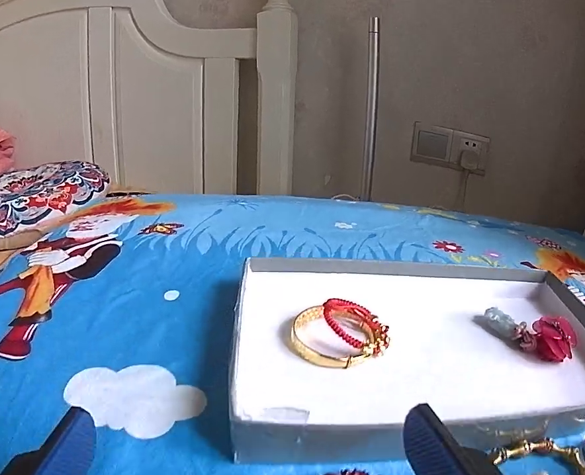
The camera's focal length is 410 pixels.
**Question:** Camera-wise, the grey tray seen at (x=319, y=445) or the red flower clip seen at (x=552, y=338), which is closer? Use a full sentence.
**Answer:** Looking at the grey tray seen at (x=319, y=445) and the red flower clip seen at (x=552, y=338), what sits nearer the lens is the grey tray.

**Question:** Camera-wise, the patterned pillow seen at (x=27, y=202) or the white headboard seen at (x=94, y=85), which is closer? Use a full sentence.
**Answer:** Looking at the patterned pillow seen at (x=27, y=202) and the white headboard seen at (x=94, y=85), what sits nearer the lens is the patterned pillow.

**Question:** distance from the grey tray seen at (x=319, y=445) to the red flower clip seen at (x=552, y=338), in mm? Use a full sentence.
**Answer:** The distance of the grey tray seen at (x=319, y=445) from the red flower clip seen at (x=552, y=338) is about 203 millimetres.

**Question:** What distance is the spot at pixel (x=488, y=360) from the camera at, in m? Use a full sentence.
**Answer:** In camera coordinates, the spot at pixel (x=488, y=360) has a depth of 0.264 metres.

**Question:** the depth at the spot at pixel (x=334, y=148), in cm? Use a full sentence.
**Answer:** The spot at pixel (x=334, y=148) is at a depth of 91.9 centimetres.

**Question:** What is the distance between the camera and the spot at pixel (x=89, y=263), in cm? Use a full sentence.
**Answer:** In this image, the depth of the spot at pixel (x=89, y=263) is roughly 36.4 centimetres.

